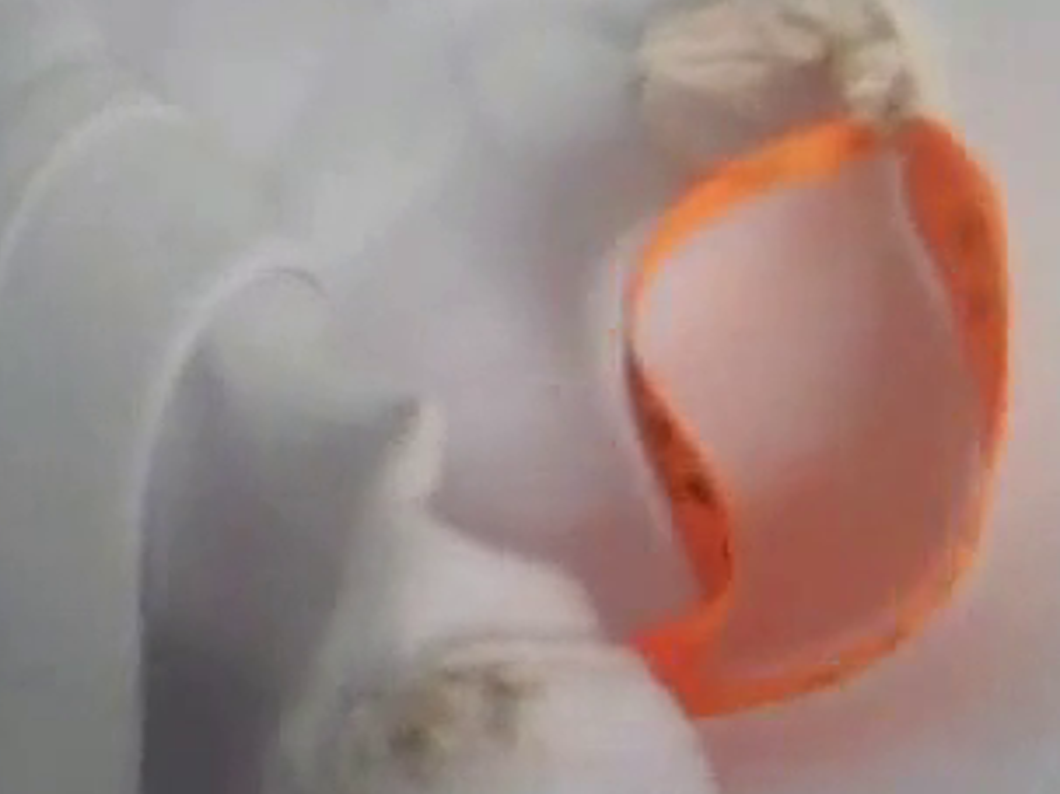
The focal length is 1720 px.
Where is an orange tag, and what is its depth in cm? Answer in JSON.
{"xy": [946, 190], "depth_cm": 12.5}
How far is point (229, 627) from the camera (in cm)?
14.3
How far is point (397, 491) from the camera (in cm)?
13.3
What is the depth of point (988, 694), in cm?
12.4
